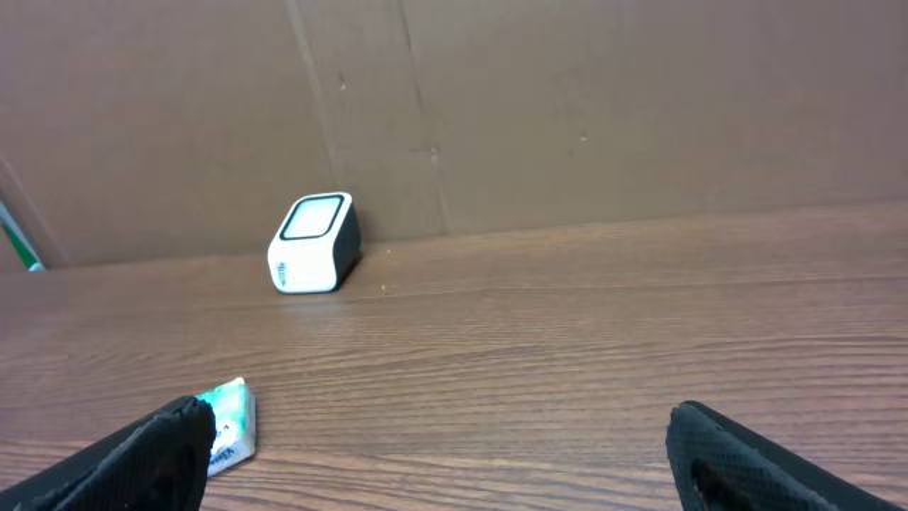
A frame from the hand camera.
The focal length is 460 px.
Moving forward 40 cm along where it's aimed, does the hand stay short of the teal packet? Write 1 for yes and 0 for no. 0
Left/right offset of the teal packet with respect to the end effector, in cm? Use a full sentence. Taken left-right from the claw, the teal packet is located 17.3 cm left.
